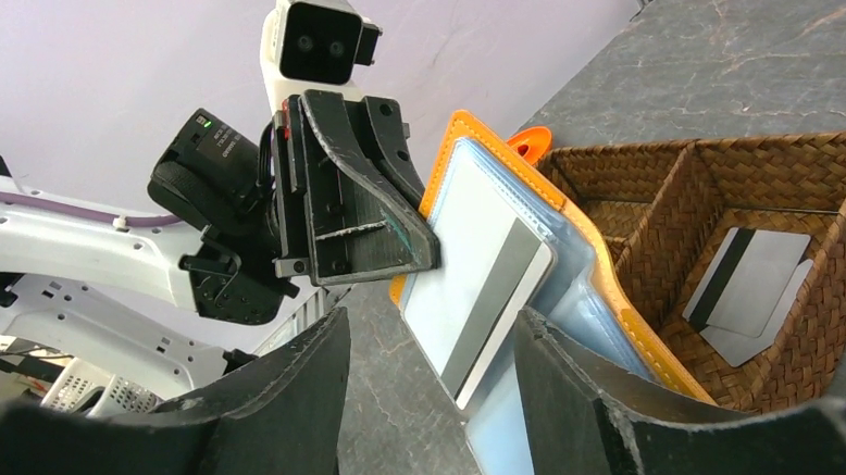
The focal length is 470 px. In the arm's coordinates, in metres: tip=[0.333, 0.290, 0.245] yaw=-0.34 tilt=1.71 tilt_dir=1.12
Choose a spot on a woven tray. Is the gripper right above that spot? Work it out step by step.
Woven tray: at (786, 184)
Where the gripper would land: (489, 364)
Error right in the picture ≈ 0.156 m
Error up in the picture ≈ 0.179 m
Picture right, in the arm's axes = (cos(yaw), sin(yaw)) = (cos(-0.34), sin(-0.34)) = (0.943, -0.333)
Picture up, in the arm's axes = (-sin(yaw), cos(yaw)) = (0.333, 0.943)
Move = error right · picture right + error up · picture up = 0.156 · (0.943, -0.333) + 0.179 · (0.333, 0.943) = (0.207, 0.117) m
Target = tip + move = (0.333, 0.290) + (0.207, 0.117) = (0.540, 0.407) m
Distance to move = √(0.207² + 0.117²) = 0.238 m
Lined up (within 0.02 m)? 0.238 ≥ 0.02, so no
